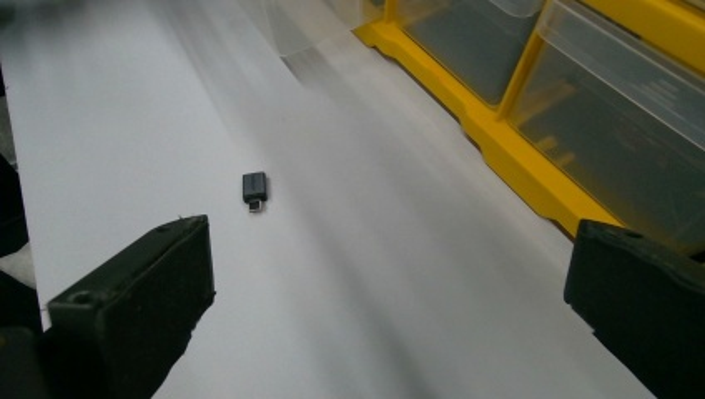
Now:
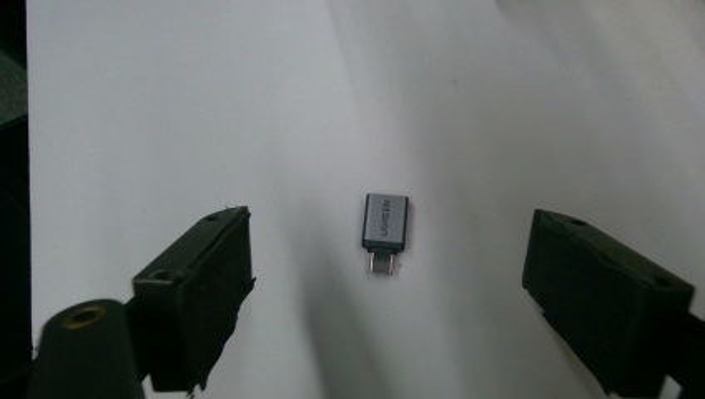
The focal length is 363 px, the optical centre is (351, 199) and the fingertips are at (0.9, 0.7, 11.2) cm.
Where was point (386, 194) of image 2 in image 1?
[252, 173]
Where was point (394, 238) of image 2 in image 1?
[259, 191]
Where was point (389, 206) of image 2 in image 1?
[255, 178]
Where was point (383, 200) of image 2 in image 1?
[251, 176]
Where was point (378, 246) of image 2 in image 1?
[251, 197]
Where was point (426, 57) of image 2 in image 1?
[266, 109]
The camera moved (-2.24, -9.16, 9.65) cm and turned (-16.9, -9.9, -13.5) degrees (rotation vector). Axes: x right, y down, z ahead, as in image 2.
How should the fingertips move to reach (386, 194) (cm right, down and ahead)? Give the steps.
Match in image 1: (252, 173)
Lens distortion: small
Corrected for the turn = (252, 173) rotated by (16.9, 9.9, 13.5) degrees = (334, 46)
Shift in y = 46 - 194 = -148 px
Pixels from centre = 46 - 199 = -153 px
Depth = (focal length * move down - pixels from centre * move ahead) / shift = (363 * (-9.16) - (-153) * 9.65) / (-148) = (-3325.08 - (-1476.45)) / (-148) = -1848.63 / (-148) = 12.5 cm
Right of the camera = (x - centre x) * depth / focal length = (386 - 351) * 12.5 / 363 = 1.2 cm
Down from the camera = (y - centre y) * depth / focal length = (194 - 199) * 12.5 / 363 = -0.2 cm
From the fingertips = (right, down, depth) - fingertips = (1.2, -0.2, 12.5) - (0.9, 0.7, 11.2) = (0.3, -0.9, 1.3) cm
Between the fingers? maybe
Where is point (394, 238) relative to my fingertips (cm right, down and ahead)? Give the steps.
Match in image 1: (259, 191)
Lens distortion: small
Corrected for the turn = (259, 191) rotated by (16.9, 9.9, 13.5) degrees = (337, 67)
Shift in y = 67 - 238 = -171 px
Pixels from centre = 67 - 199 = -132 px
Depth = (focal length * move down - pixels from centre * move ahead) / shift = (363 * (-9.16) - (-132) * 9.65) / (-171) = (-3325.08 - (-1273.8)) / (-171) = -2051.28 / (-171) = 12.0 cm
Right of the camera = (x - centre x) * depth / focal length = (394 - 351) * 12.0 / 363 = 1.4 cm
Down from the camera = (y - centre y) * depth / focal length = (238 - 199) * 12.0 / 363 = 1.3 cm
From the fingertips = (right, down, depth) - fingertips = (1.4, 1.3, 12.0) - (0.9, 0.7, 11.2) = (0.5, 0.6, 0.8) cm
Between the fingers? maybe
